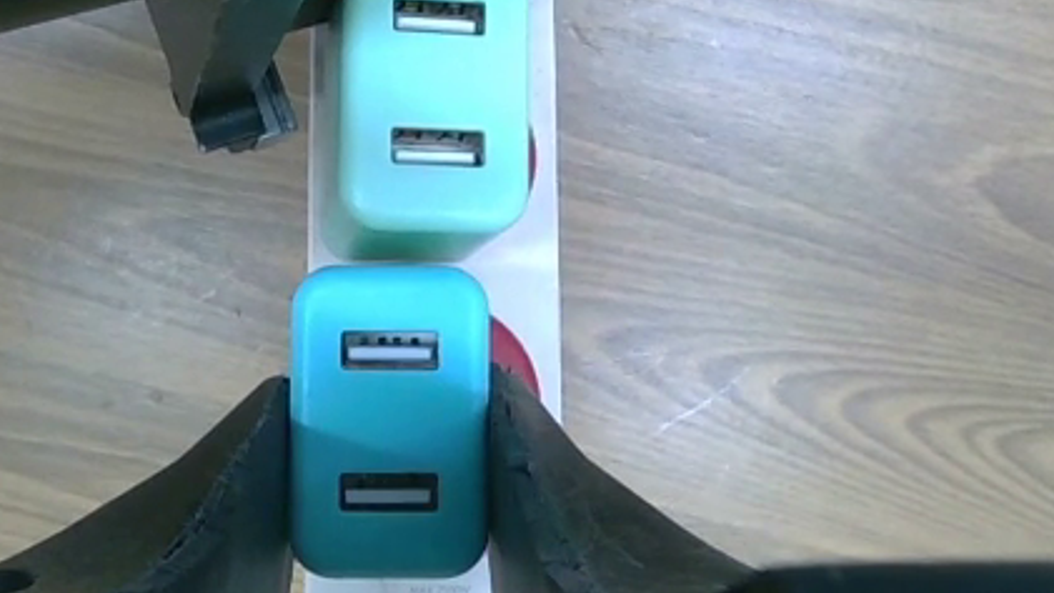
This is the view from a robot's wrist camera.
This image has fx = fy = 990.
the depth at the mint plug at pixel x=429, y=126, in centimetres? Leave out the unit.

11.5

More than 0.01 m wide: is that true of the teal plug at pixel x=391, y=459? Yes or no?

yes

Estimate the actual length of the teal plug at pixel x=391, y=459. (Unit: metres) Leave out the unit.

0.039

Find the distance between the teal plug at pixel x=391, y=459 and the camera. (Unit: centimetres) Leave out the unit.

12.0

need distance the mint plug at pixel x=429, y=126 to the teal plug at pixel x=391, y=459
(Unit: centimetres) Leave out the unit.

4.0

